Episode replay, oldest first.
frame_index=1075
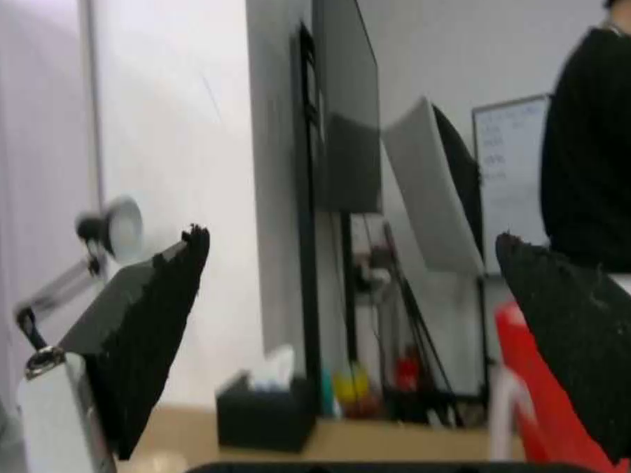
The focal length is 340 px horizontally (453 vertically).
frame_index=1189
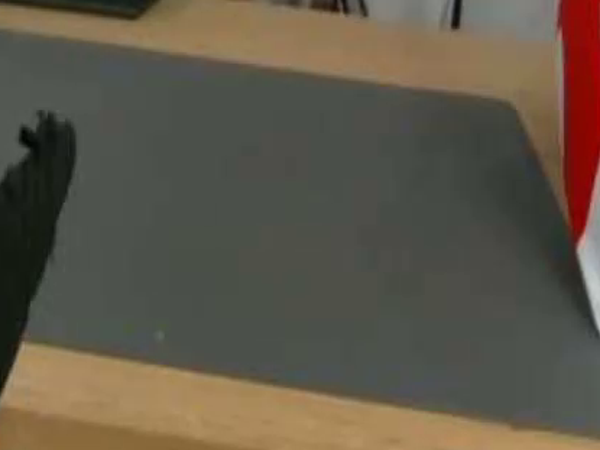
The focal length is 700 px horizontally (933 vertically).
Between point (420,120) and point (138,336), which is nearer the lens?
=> It's point (138,336).
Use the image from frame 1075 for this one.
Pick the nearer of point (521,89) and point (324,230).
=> point (324,230)
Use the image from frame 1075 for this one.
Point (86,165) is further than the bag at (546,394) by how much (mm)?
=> My estimate is 769 millimeters.
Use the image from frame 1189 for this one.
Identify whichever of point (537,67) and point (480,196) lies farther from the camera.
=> Point (537,67) is deeper.
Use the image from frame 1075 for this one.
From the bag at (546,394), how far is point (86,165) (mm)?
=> Roughly 1191 millimeters.
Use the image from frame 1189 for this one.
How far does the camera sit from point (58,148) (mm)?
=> Estimated at 118 millimeters.
